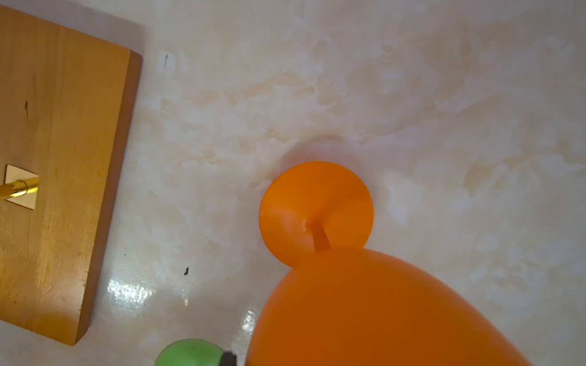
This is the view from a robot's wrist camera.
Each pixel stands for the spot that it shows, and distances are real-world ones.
A straight line from pixel (485, 109) to pixel (578, 285) would be 0.138m long.
Pixel (418, 6) appears at a camera distance of 0.207m.
From the viewpoint of this photo, pixel (580, 5) is 0.216m away.
